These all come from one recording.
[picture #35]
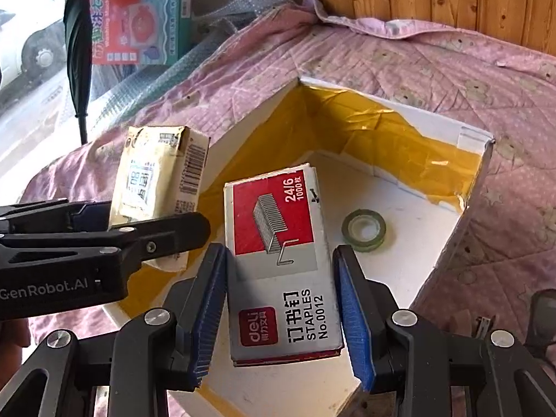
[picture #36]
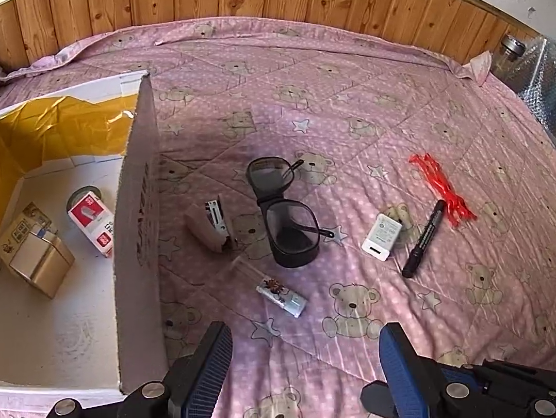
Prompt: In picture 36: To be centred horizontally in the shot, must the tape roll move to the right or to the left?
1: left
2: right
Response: 2

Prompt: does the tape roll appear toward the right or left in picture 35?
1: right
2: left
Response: 1

